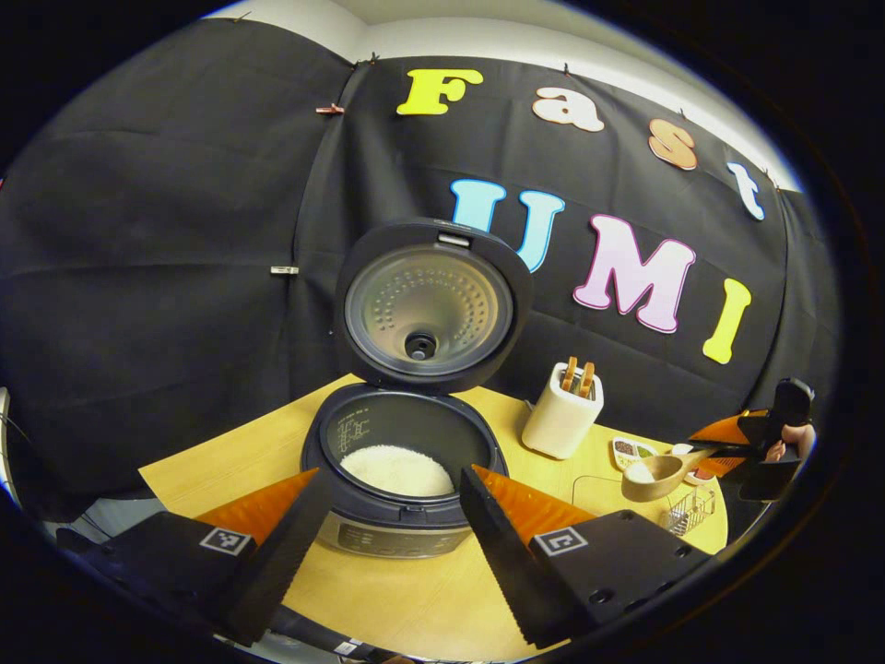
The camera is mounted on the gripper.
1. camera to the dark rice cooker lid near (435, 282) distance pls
Approximately 331 mm.
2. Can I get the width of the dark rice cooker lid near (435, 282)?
Maybe 229 mm.
